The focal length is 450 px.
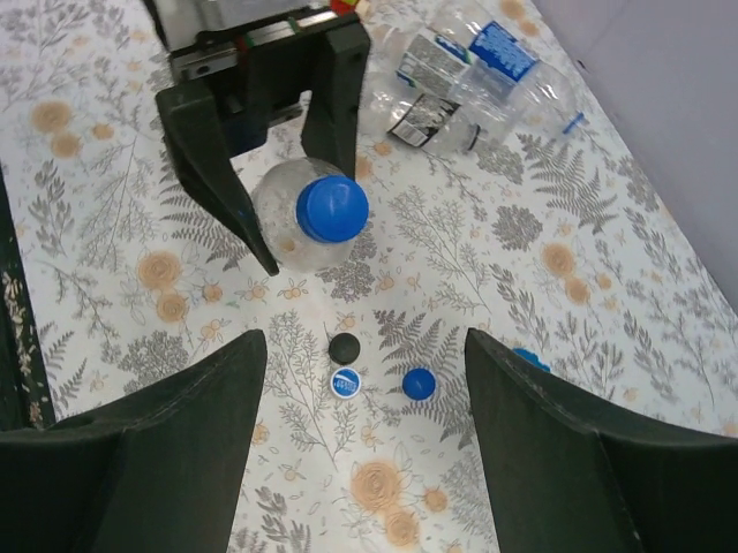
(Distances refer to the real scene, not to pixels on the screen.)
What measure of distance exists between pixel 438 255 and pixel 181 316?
269 millimetres

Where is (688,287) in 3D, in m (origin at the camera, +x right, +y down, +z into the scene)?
(0.378, 0.007, 0.530)

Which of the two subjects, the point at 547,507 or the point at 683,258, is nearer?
the point at 547,507

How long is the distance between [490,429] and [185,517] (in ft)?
0.241

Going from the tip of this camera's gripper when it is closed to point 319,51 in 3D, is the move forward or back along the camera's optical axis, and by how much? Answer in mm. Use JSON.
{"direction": "forward", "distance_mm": 72}

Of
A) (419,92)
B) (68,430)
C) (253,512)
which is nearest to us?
(68,430)

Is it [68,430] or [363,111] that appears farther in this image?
[363,111]

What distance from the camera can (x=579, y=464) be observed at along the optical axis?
6.8 centimetres

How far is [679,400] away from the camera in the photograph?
0.479 metres

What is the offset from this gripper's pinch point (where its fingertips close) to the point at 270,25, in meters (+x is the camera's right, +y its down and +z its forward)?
(-0.043, -0.135, 0.054)

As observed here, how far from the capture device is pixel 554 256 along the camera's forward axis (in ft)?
1.689

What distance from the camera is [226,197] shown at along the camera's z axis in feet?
0.768

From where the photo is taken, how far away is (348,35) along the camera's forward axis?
8.36 inches

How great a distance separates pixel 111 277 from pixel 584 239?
51.2 cm

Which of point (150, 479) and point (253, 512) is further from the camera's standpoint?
point (253, 512)

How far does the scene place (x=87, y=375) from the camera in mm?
400

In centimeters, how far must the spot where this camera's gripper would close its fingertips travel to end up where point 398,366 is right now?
30.4

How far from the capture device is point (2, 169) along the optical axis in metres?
0.451

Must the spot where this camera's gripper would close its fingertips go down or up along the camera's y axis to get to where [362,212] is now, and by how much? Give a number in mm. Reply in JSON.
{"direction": "up", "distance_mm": 50}

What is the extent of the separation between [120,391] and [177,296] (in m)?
0.097

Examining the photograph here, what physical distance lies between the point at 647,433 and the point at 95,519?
79 millimetres

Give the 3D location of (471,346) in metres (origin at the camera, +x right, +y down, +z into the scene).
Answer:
(0.031, 0.020, 0.139)

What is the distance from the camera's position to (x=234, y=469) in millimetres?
116

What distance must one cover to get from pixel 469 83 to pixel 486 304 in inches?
9.76

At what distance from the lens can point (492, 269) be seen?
1.633 feet

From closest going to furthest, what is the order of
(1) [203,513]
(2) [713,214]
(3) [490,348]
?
(1) [203,513] → (3) [490,348] → (2) [713,214]

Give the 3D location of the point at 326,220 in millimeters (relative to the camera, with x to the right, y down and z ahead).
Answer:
(-18, -26, 196)
